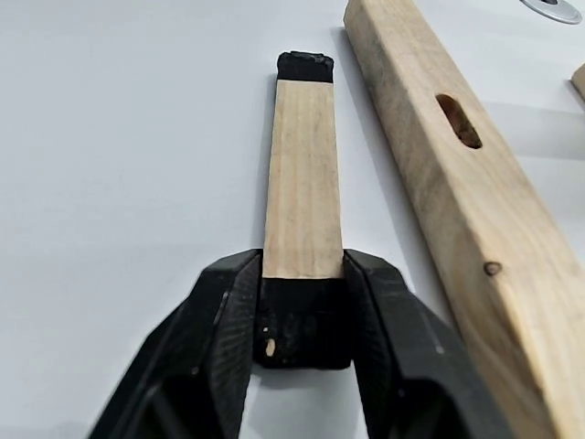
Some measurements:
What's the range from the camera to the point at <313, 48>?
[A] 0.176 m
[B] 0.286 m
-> [A] 0.176 m
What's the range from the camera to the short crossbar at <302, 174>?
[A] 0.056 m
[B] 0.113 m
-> [B] 0.113 m
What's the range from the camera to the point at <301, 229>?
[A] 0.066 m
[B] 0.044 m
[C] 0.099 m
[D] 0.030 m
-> [C] 0.099 m
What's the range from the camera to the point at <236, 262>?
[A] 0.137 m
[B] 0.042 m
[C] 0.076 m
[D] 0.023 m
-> [C] 0.076 m
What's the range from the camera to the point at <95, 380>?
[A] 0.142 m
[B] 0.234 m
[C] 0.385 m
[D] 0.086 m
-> [D] 0.086 m
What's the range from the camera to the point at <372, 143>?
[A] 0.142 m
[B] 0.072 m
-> [A] 0.142 m
